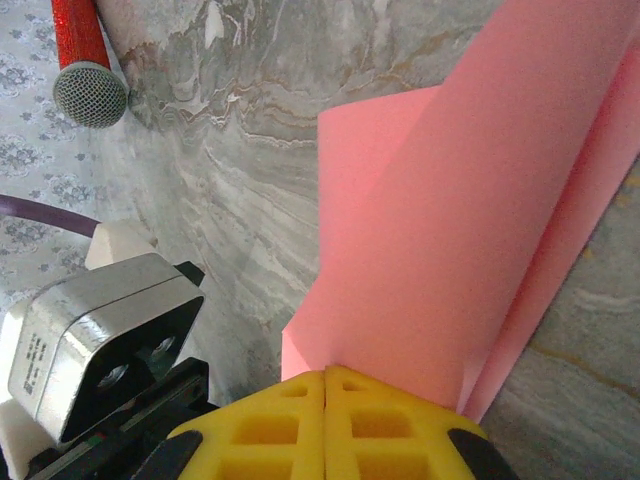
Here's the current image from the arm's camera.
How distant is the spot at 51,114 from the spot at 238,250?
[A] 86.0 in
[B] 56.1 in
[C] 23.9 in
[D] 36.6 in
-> [C] 23.9 in
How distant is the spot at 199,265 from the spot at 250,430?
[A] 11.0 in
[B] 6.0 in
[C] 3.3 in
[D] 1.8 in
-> [B] 6.0 in
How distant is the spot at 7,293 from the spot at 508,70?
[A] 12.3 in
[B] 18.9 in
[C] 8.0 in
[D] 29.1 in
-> [D] 29.1 in
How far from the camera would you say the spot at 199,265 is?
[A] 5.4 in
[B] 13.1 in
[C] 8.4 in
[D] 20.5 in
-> [C] 8.4 in
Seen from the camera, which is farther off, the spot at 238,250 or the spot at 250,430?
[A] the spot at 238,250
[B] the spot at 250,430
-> [A] the spot at 238,250
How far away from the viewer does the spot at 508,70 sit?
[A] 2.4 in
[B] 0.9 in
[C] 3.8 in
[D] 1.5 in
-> [A] 2.4 in
